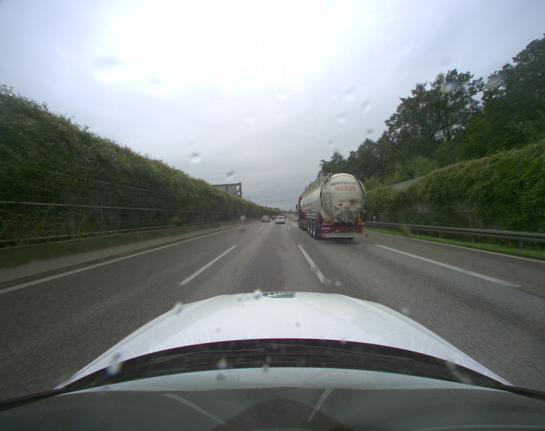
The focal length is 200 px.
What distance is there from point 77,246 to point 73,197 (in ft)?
6.38

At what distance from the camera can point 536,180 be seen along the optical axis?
8.54m

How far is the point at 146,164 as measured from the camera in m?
10.6

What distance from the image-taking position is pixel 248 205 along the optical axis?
43191mm

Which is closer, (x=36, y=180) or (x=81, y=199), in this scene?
(x=36, y=180)

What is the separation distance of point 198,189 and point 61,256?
37.3ft

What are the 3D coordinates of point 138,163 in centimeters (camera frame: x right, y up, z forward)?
(-687, 250, 1020)

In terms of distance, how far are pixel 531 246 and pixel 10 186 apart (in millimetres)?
19033

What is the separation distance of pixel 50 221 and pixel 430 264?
1177 cm

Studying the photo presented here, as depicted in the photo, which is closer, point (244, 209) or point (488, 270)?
point (488, 270)

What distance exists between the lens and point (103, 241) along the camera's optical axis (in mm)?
7441

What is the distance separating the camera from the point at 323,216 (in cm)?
1278

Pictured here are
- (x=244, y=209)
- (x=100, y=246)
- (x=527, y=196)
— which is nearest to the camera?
(x=100, y=246)

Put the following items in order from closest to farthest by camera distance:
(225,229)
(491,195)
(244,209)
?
(491,195)
(225,229)
(244,209)

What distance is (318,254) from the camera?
7.87m

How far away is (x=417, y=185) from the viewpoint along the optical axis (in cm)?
1580

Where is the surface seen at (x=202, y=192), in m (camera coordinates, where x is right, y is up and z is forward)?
(-6.56, 1.96, 18.22)

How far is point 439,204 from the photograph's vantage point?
47.0 ft

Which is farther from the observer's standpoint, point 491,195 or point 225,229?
point 225,229

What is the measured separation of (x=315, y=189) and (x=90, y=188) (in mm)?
11520

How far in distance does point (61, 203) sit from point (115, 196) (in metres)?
2.52

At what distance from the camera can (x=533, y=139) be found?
33.0ft

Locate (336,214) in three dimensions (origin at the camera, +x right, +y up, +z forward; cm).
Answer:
(283, -2, 962)
